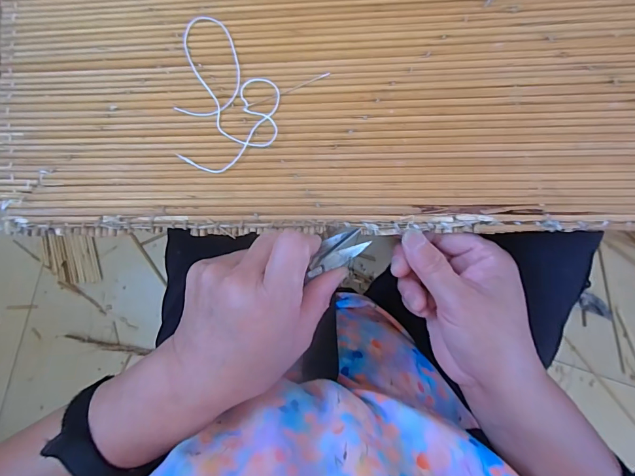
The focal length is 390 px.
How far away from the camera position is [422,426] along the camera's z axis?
28.6cm

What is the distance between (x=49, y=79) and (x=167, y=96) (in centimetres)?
9.3

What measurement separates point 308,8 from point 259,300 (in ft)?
0.669

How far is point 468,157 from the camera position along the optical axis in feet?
0.866

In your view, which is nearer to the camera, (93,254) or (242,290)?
(242,290)

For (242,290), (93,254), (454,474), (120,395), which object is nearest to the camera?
(242,290)

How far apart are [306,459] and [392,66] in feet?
0.839

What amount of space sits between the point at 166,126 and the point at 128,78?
0.048 m

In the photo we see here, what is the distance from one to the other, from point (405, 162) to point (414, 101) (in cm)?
4.2

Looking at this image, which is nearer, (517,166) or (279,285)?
(279,285)

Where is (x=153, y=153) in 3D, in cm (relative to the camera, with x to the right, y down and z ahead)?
(-12.0, -6.2, 26.8)

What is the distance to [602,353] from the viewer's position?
29.41 inches

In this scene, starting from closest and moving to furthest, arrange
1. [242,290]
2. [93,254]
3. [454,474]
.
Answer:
[242,290] < [454,474] < [93,254]

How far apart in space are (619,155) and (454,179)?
0.098 m

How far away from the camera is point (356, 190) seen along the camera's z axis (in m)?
0.265

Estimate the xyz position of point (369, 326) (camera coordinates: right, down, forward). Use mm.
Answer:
(45, 79, 379)

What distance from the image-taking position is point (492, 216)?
10.36 inches

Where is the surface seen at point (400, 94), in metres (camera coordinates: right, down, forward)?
(0.055, -0.099, 0.264)

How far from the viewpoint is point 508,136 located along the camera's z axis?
0.262 metres

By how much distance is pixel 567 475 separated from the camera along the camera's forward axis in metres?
0.271

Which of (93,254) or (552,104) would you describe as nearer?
(552,104)

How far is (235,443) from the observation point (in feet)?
0.831

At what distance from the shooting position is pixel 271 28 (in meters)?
0.263
